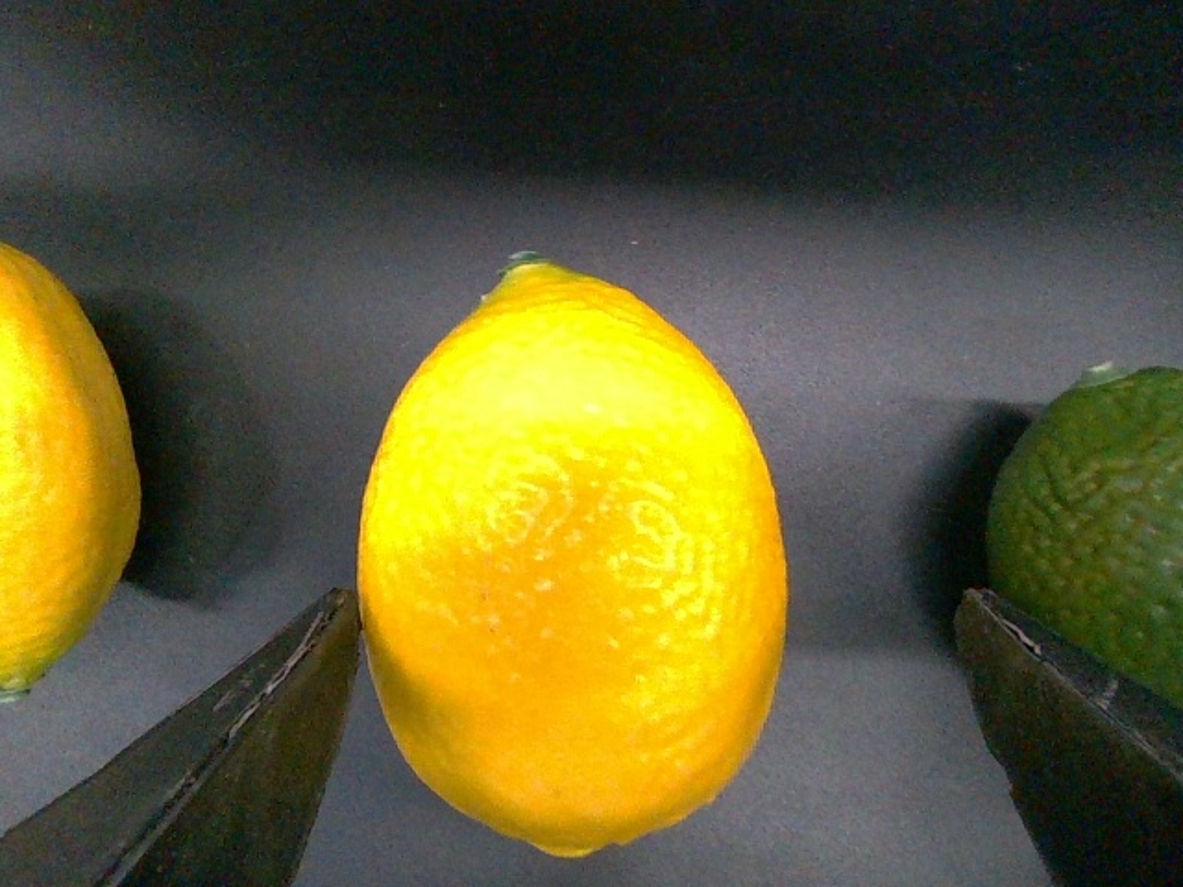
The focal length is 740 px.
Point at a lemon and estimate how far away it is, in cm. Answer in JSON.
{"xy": [573, 571], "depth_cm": 8.5}
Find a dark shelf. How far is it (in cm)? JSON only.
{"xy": [871, 259], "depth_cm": 14.7}
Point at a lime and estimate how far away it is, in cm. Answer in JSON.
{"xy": [1102, 518], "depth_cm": 10.9}
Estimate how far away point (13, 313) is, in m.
0.114
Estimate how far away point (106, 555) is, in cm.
12.5
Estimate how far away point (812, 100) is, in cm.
14.7
